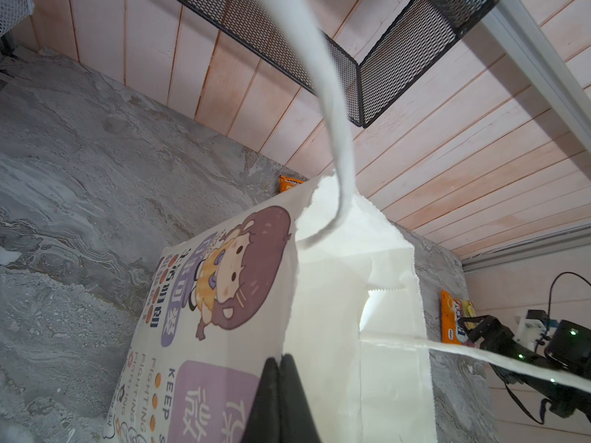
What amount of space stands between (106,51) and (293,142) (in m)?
0.327

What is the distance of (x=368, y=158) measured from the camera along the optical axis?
1.711 feet

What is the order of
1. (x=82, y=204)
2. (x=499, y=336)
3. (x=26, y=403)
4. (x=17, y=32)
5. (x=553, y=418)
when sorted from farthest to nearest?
(x=553, y=418)
(x=499, y=336)
(x=17, y=32)
(x=82, y=204)
(x=26, y=403)

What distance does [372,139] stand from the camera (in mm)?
482

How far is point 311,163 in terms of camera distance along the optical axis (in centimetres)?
54.1

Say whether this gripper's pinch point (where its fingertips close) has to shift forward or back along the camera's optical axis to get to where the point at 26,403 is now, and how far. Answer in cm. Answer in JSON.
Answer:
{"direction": "forward", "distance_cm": 13.7}

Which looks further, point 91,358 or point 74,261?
point 74,261

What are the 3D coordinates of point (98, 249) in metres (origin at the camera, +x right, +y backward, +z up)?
(-0.262, -0.312, -0.035)

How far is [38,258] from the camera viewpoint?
0.904 feet

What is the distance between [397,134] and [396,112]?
0.046 meters

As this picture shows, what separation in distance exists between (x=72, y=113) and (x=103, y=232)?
0.184 metres

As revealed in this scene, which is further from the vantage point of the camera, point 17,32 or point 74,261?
point 17,32

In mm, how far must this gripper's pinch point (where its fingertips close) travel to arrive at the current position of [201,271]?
89

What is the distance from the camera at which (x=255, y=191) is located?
0.479 metres

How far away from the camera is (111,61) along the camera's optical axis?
0.377 meters

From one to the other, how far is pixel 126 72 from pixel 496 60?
1.822ft

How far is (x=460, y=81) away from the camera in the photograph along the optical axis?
391 mm

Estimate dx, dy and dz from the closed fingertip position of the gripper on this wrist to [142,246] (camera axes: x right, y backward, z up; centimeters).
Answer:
(-21.3, -24.6, 1.8)

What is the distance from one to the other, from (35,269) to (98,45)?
313mm

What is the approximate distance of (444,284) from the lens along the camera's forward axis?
71.0cm

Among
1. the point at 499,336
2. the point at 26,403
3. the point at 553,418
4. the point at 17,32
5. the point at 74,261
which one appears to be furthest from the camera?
the point at 553,418

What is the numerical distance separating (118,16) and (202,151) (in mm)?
197

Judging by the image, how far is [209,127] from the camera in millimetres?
475

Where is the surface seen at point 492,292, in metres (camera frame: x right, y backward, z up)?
(0.578, -0.765, -0.196)

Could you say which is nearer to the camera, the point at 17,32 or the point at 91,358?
the point at 91,358

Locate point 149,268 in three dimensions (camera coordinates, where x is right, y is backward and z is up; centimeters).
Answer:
(-20.7, -33.5, -6.3)

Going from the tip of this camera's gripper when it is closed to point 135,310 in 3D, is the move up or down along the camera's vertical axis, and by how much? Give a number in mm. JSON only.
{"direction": "down", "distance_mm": 57}
